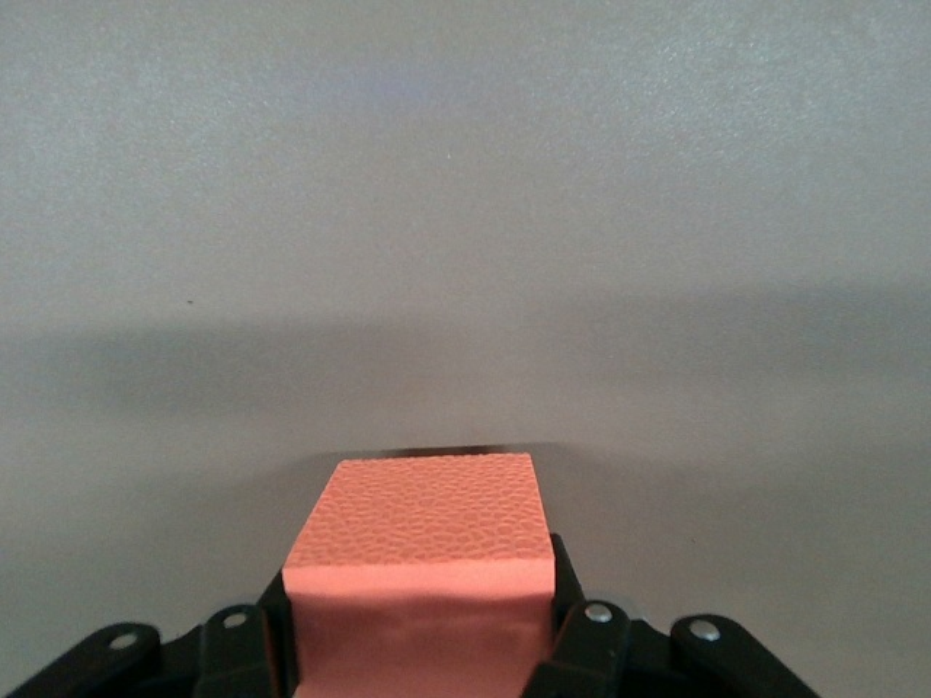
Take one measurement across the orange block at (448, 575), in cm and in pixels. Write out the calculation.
Real size ≈ 5.8 cm
Edge pixels: (284, 575), (553, 575)
Size in the image = 553 - 284 = 269 px
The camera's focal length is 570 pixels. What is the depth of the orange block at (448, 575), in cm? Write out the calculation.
Depth = focal length × real size / size in the image = 570 × 5.8 / 269 = 12.3 cm
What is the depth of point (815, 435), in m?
0.190
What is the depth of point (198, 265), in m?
0.179
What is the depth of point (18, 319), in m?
0.184
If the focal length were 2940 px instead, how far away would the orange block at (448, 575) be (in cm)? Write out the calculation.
Depth = focal length × real size / size in the image = 2940 × 5.8 / 269 = 63.4 cm
